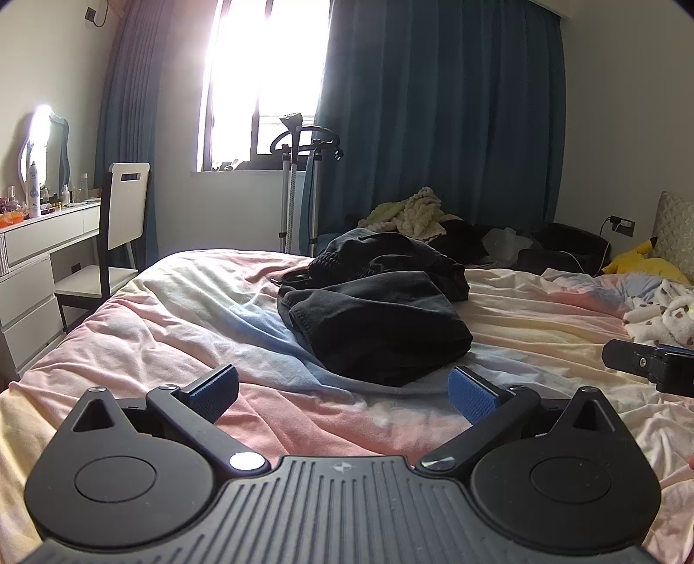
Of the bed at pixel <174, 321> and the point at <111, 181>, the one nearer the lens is the bed at pixel <174, 321>.
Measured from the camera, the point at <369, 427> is 31.8cm away.
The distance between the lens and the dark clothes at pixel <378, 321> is 42.6cm.
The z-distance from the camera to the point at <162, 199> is 177.1cm.
